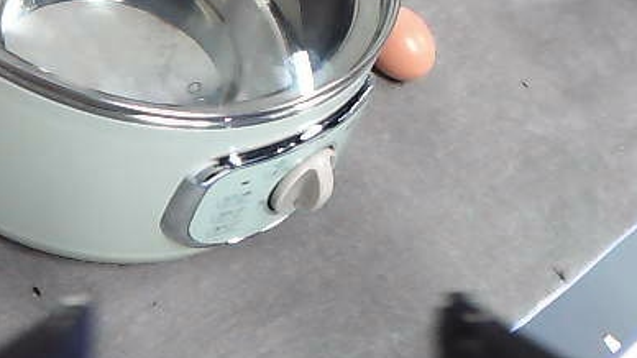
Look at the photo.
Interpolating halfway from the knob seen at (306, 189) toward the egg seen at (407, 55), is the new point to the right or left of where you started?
right

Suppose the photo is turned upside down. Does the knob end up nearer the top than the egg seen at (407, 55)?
yes

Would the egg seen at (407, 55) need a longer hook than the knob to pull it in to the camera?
yes

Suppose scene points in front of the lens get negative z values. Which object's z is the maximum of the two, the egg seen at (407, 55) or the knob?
the knob

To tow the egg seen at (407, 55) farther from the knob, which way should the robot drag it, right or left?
right

